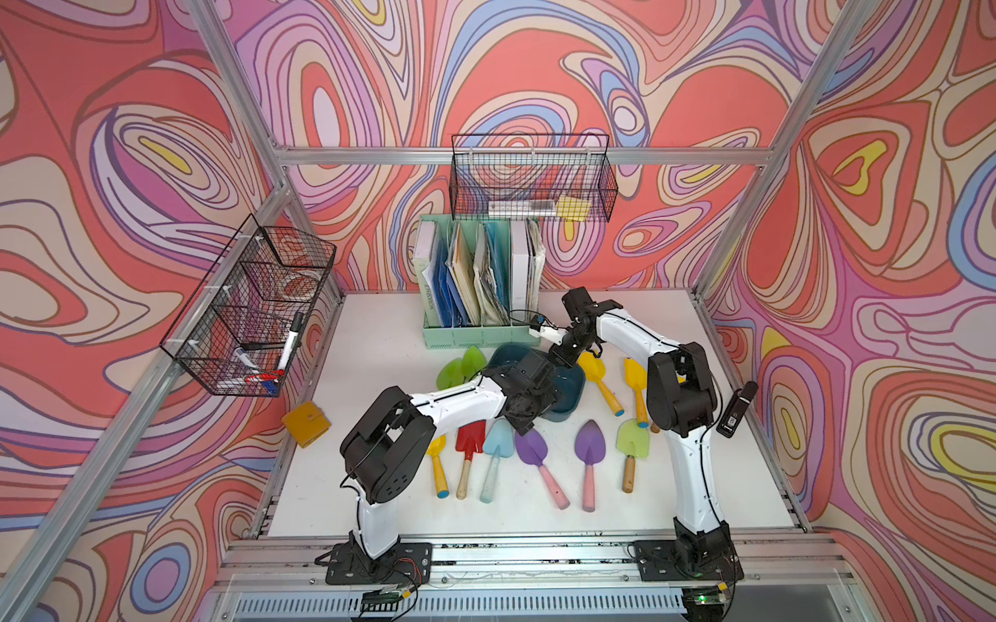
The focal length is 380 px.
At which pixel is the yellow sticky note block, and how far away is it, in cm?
(307, 422), 94.0 cm
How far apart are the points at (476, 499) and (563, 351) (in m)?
0.39
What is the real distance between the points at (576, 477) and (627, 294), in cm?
63.9
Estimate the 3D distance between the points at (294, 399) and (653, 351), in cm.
91.7
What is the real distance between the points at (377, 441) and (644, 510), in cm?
61.3
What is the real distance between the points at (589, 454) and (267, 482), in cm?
76.6
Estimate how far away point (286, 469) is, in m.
0.89
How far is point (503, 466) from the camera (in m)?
0.88
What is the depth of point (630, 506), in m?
0.82
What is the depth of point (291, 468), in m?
0.88
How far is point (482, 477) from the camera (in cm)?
85.8
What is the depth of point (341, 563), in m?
0.75
